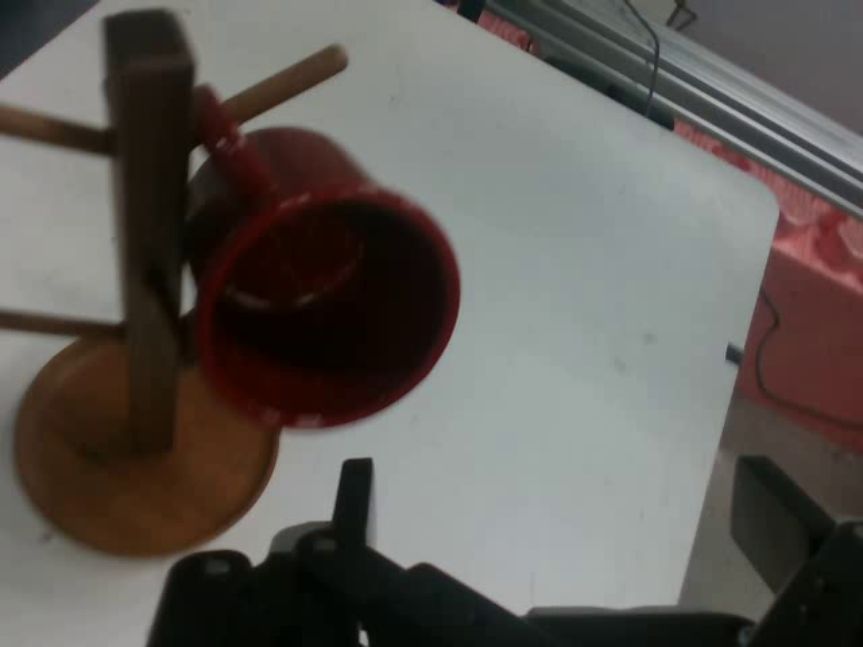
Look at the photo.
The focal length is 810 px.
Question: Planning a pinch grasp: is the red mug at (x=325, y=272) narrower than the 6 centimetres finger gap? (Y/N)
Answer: N

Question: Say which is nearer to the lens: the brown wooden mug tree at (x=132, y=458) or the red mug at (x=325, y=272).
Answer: the red mug

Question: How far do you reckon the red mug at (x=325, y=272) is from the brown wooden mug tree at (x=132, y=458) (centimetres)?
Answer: 19.3 centimetres

